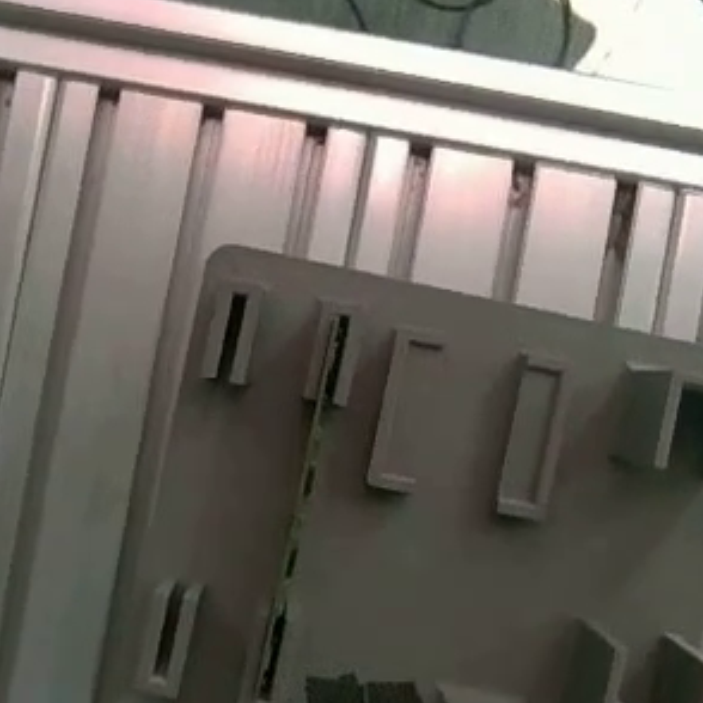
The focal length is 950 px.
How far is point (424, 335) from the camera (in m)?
0.337
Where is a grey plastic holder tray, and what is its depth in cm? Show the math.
Pixel: (527, 472)
Endpoints: (152, 518), (697, 633)
Span in pixels = √((697 - 152)² + (633 - 518)²) = 557 px
Physical span ≈ 20.5 cm
Distance from the camera = focal length × physical span / span in pixels = 950 × 20.5 / 557 = 35.0 cm
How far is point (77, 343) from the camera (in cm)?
35.6
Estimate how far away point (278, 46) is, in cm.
35.7
